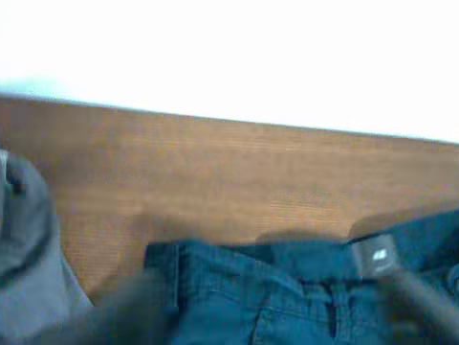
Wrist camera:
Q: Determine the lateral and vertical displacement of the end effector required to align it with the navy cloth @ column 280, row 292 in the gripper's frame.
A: It's 0.007 m to the right and 0.102 m down in the gripper's frame.
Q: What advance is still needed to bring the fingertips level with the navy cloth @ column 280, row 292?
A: 0.091 m more.
